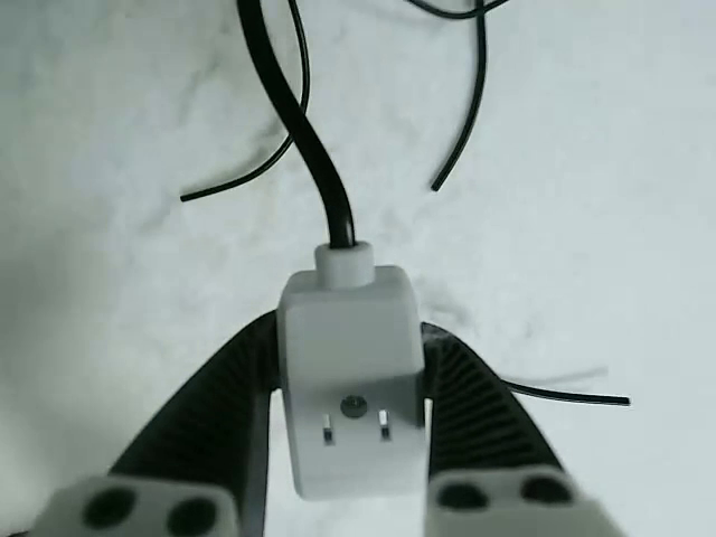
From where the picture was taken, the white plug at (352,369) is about 11.4 cm away.
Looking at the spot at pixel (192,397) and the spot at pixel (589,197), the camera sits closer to the spot at pixel (192,397).
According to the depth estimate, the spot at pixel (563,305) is 28.4 cm from the camera.
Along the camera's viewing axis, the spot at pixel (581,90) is 26.2 cm out.
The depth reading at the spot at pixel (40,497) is 26.0 cm.
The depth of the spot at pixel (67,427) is 25.5 cm.
